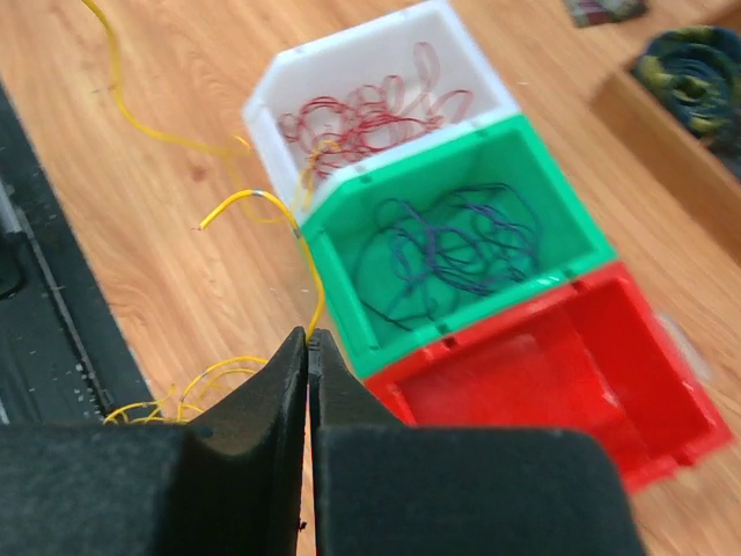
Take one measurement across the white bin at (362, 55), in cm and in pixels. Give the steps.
Real size: about 18.6 cm
Edges: (258, 154), (476, 44)
Apparent size = sqrt((476 - 258)^2 + (154 - 44)^2) = 244 px
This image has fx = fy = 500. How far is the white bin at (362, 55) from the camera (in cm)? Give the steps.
Distance = focal length * real size / apparent size = 500 * 18.6 / 244 = 38.1 cm
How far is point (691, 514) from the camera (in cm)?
33.5
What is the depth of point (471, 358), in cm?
37.0
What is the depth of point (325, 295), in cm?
36.0
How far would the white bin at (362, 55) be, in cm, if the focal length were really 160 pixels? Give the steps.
Distance = focal length * real size / apparent size = 160 * 18.6 / 244 = 12.2 cm
